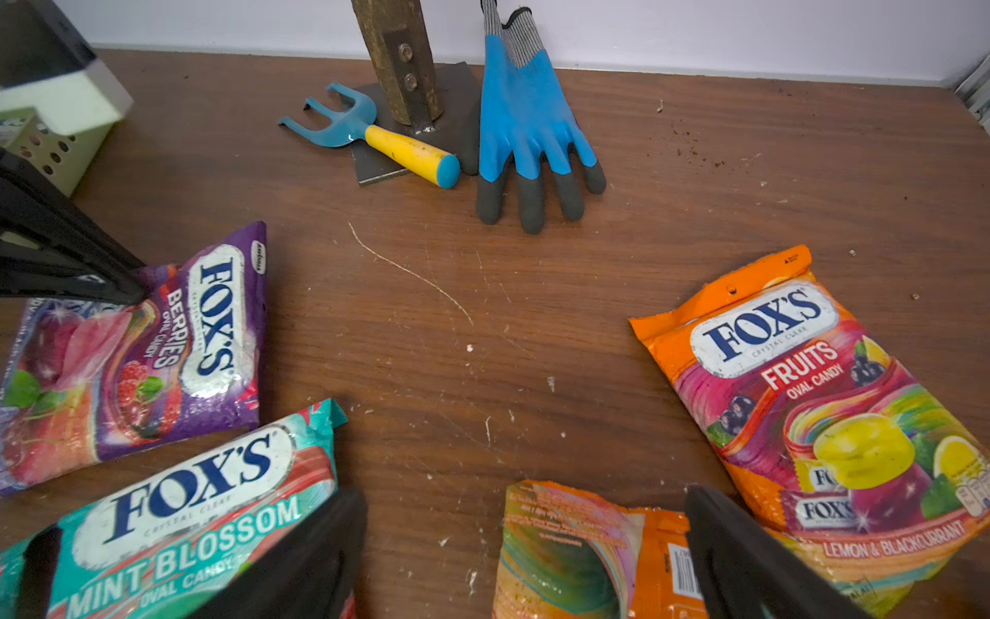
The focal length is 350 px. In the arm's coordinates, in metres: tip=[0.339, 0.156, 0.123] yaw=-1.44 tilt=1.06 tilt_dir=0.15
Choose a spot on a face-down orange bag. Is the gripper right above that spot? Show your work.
Face-down orange bag: at (579, 552)
Where the gripper would land: (520, 534)
Error right in the image: about 0.027 m
Error up in the image: about -0.007 m
Image right, in the arm's axes = (cos(yaw), sin(yaw)) = (cos(-1.44), sin(-1.44)) = (0.130, -0.991)
Image up, in the arm's axes = (-sin(yaw), cos(yaw)) = (0.991, 0.130)
Move = error right * image right + error up * image up = 0.027 * (0.130, -0.991) + (-0.007) * (0.991, 0.130) = (-0.003, -0.028) m
Goal = tip + move = (0.339, 0.156) + (-0.003, -0.028) = (0.336, 0.128) m
Distance to move = sqrt((-0.003)^2 + (-0.028)^2) = 0.028 m
Lined up (within 0.02 m)? 0.028 >= 0.02, so no
